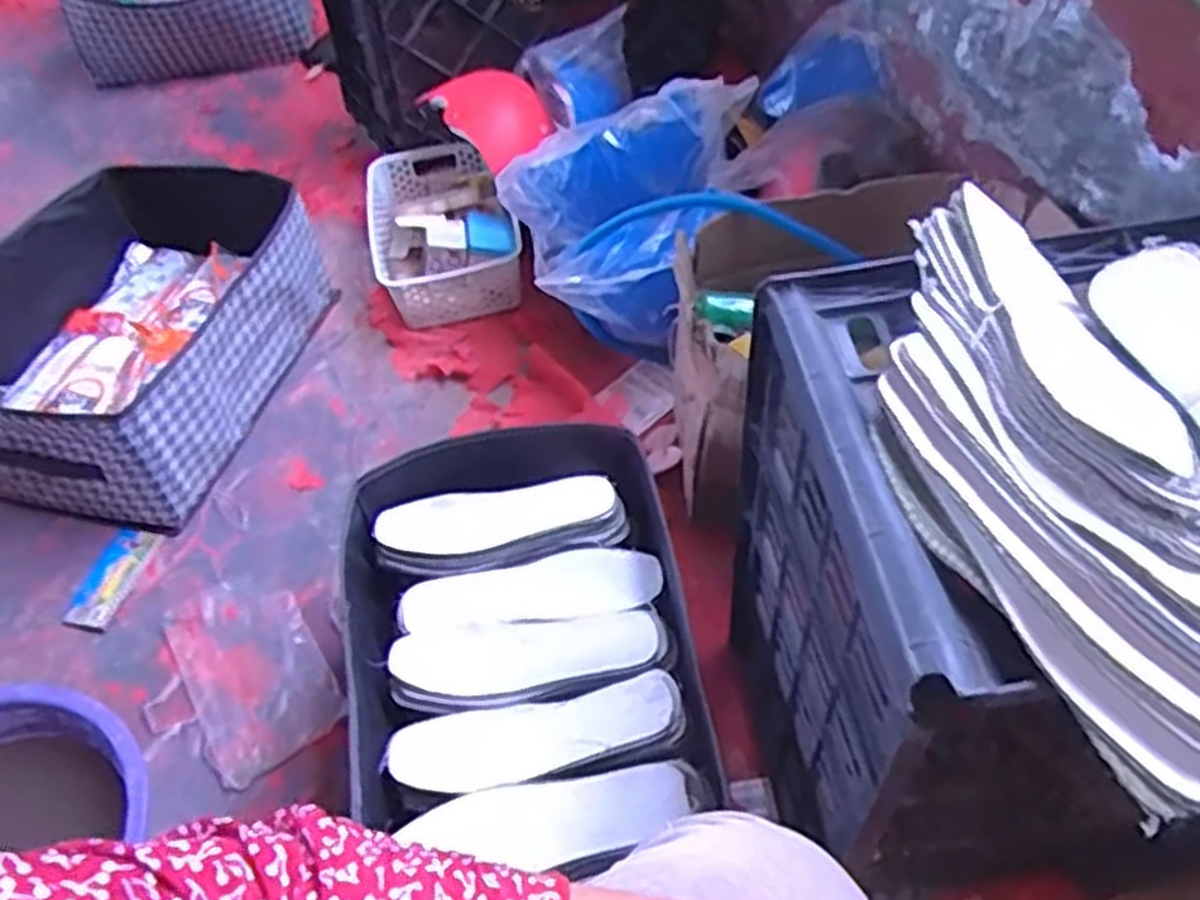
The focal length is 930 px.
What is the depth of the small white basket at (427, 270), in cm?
129.1
